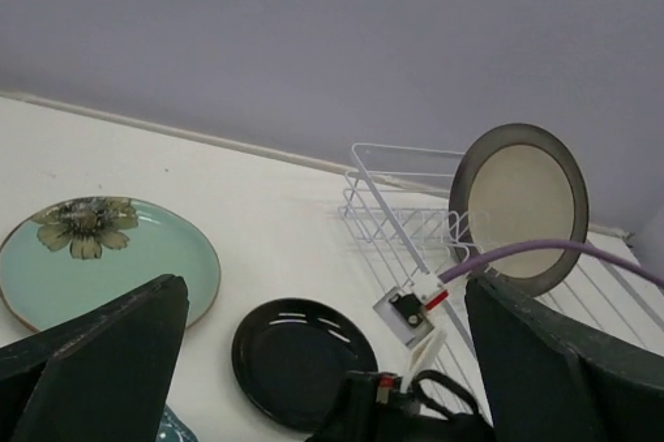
Q: If I flick the teal blue plate near (80, 253) sideways toward whichever left-or-right border of the image is closest, does it go right or left?
A: left
Q: The teal blue plate near (80, 253) never gets reached by a sideways scan starting at the image centre if the scan goes which way, right or left?
A: right
